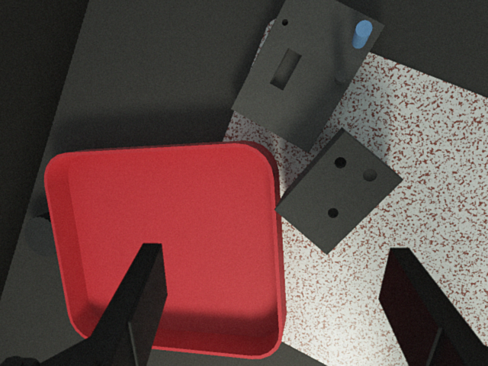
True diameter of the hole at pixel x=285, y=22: 0.6 centimeters
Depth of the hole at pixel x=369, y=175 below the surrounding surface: 0.3 centimeters
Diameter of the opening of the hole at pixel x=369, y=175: 1.1 centimeters
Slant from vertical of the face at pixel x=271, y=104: 90 degrees
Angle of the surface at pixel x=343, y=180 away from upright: 90 degrees
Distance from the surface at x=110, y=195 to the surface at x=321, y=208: 26.6 centimeters
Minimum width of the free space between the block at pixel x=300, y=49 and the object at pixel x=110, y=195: 2.0 centimeters
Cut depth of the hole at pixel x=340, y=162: 1.3 centimeters
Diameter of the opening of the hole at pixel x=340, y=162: 0.9 centimeters
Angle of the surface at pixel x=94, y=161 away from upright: 90 degrees
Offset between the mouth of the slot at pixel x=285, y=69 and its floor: 0.9 centimeters
